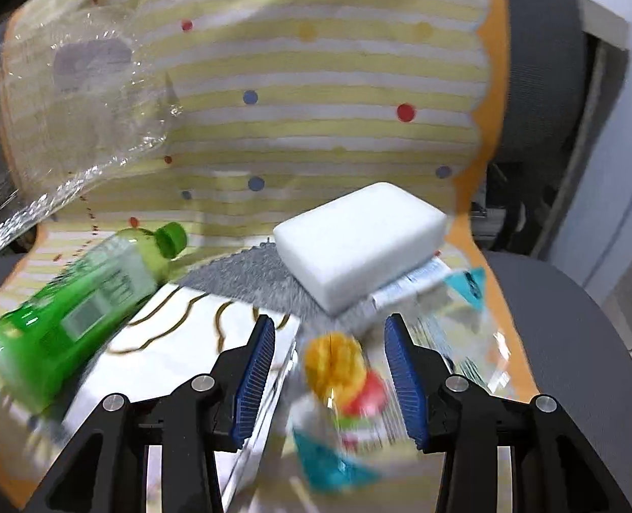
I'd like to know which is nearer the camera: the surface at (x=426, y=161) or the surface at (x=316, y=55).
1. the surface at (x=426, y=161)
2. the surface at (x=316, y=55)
2
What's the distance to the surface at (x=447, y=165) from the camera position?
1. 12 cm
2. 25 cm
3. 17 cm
2
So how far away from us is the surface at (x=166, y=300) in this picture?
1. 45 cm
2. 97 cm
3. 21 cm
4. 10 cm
3
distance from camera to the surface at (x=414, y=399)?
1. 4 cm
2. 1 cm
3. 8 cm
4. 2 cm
3
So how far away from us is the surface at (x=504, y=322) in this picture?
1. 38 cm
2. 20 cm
2
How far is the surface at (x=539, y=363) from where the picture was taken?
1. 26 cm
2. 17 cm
2
